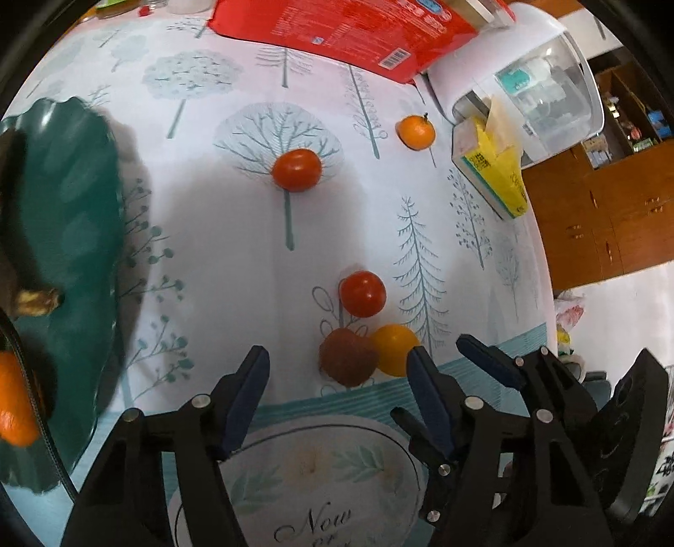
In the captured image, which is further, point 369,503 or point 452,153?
point 452,153

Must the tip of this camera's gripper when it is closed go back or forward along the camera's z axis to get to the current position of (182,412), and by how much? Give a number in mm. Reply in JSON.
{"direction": "back", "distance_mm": 65}

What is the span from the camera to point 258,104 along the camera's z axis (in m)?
0.159

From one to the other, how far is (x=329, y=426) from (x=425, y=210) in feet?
0.652

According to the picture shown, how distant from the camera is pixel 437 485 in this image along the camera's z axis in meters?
0.100

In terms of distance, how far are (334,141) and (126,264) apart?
17.5 cm

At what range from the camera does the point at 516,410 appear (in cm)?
27.0

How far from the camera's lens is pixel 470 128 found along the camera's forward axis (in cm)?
27.4

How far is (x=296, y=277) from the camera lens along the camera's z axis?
0.492ft

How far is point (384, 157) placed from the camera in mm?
214

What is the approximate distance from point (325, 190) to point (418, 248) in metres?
0.092

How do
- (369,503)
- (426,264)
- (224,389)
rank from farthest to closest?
(426,264), (369,503), (224,389)

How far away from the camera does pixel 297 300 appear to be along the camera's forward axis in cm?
14.8

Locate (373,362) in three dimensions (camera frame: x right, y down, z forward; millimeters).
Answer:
(20, 41, 133)

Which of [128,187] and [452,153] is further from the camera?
[452,153]

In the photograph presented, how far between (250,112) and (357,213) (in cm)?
11.4

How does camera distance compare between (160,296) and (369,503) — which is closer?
(160,296)

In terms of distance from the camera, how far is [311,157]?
14.1cm

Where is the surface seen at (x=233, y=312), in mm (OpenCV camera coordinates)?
(-53, 14, 128)

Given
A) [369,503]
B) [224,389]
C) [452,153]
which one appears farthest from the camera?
[452,153]

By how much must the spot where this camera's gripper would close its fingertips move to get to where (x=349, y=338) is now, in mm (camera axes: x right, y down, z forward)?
(7, -7, 0)

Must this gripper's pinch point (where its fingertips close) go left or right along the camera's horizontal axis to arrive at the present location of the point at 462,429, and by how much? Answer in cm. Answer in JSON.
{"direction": "right", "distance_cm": 4.1}

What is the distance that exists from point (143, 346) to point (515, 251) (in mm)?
457

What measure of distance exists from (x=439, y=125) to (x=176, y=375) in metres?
0.404

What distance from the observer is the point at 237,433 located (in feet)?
0.235

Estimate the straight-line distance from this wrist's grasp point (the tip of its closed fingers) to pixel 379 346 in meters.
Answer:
0.030

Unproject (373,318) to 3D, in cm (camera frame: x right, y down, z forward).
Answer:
(2.5, 2.2, 17.2)
